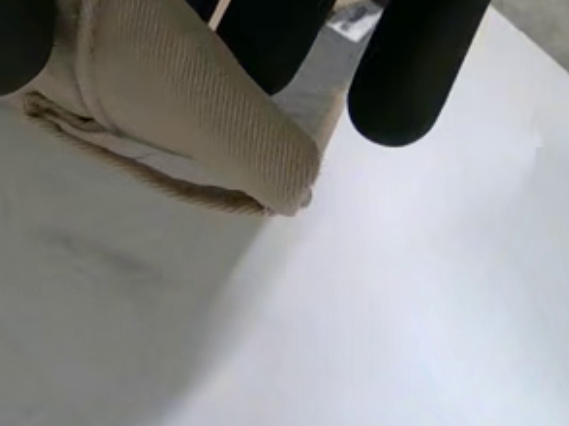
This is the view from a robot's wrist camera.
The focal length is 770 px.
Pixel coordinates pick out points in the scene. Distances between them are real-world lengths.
| range the spot at 399,425 to the spot at 457,326 | 6.2 centimetres. |
| closest to lens, the spot at 217,229 or the spot at 457,326 | The spot at 217,229. |
| farther from lens, the spot at 399,425 or the spot at 153,374 | The spot at 399,425. |
| camera range to the spot at 508,8 | 62.7 centimetres. |
